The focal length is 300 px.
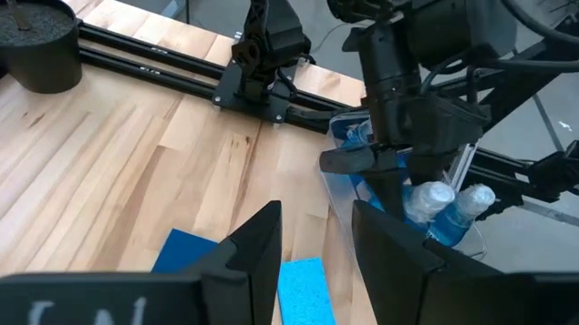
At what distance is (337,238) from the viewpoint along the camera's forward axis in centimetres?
43.8

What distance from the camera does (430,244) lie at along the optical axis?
0.070 metres

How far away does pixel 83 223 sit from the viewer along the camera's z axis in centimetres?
36.2

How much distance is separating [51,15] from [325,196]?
0.480 meters

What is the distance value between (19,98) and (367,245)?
0.556 metres

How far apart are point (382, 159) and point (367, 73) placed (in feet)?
0.302

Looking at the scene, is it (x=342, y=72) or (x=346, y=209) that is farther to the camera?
(x=342, y=72)

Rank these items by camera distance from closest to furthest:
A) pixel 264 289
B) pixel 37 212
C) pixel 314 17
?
pixel 264 289 → pixel 37 212 → pixel 314 17

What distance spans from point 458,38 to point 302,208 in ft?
0.979

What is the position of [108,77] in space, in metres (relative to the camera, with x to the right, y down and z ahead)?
(-0.303, -0.142, 0.492)

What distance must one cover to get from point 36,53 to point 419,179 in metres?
0.501

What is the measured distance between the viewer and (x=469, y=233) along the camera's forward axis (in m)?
0.379

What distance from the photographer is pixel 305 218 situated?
0.443 m

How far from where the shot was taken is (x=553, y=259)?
1.637 meters

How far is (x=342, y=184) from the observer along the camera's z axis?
44.5cm

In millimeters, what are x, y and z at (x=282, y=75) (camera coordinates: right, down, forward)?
(-13, -163, 551)

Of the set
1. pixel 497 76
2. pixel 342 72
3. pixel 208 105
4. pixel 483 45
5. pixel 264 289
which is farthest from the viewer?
pixel 342 72

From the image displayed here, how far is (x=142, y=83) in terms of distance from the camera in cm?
50.5

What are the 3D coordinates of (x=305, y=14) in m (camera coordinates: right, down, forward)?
(0.136, -1.230, 2.442)

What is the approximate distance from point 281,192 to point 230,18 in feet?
6.676

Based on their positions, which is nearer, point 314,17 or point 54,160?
point 54,160

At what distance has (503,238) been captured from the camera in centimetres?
162.8

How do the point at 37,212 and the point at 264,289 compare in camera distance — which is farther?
the point at 37,212
